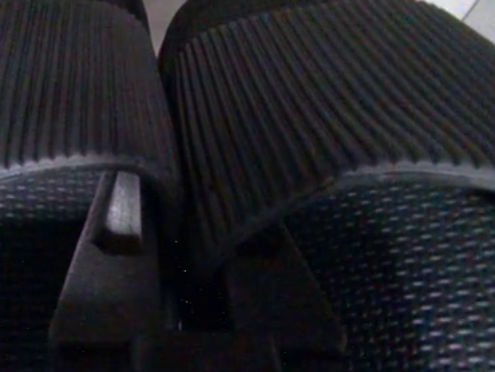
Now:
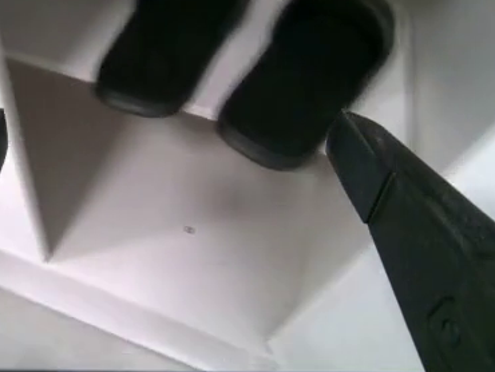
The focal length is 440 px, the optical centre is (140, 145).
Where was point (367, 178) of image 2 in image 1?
on the gripper
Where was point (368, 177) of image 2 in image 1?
on the gripper
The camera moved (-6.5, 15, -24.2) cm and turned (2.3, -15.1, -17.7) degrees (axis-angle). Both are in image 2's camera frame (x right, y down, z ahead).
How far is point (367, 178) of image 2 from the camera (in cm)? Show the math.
In image 1: it moves with the camera, so can't triangulate
Depth ≈ 11.1 cm
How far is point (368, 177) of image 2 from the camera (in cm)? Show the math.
In image 1: it moves with the camera, so can't triangulate
Depth ≈ 11.0 cm
